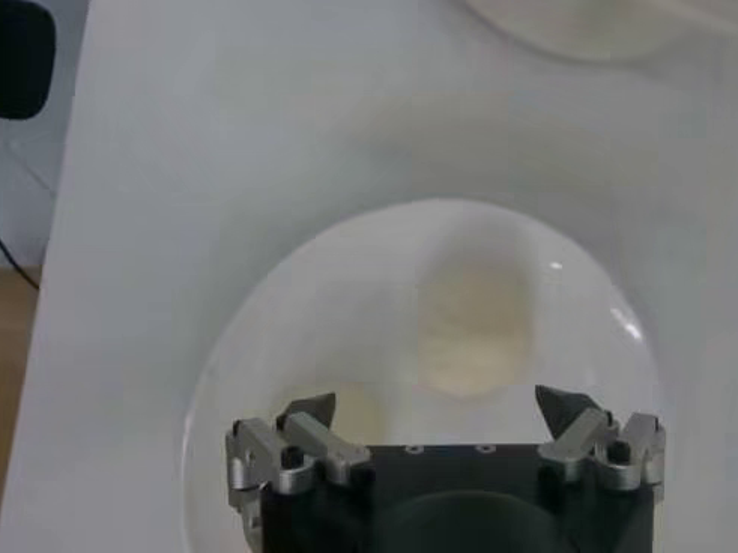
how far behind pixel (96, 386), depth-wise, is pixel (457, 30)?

about 4.6 cm

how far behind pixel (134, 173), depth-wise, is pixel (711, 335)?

about 6.4 cm

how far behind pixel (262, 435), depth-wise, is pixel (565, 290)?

about 15.5 cm

